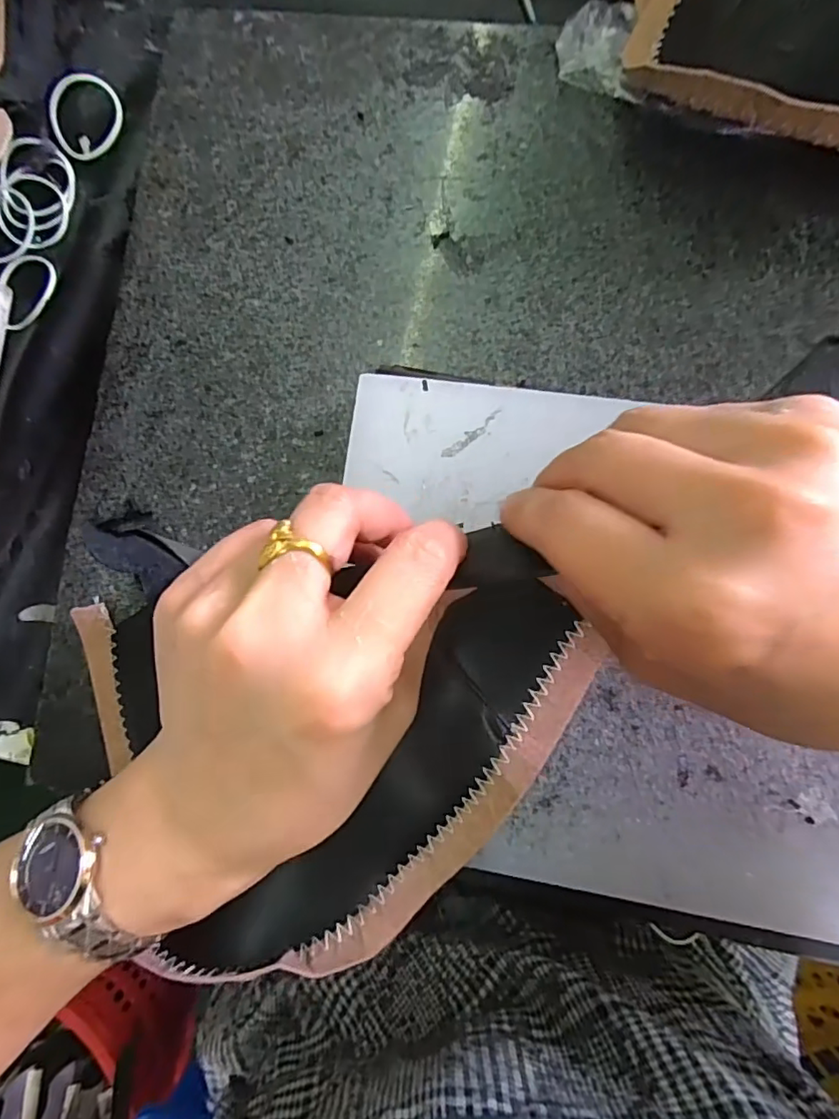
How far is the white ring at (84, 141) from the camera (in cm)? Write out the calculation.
Opposite edges: (85, 72), (85, 162)
Actual span ≈ 4.9 cm
Apparent span = 162 − 72 = 90 px
Focal length ≈ 570 px
Distance from the camera = focal length × actual span ÷ apparent span = 570 × 4.9 ÷ 90 = 31.0 cm
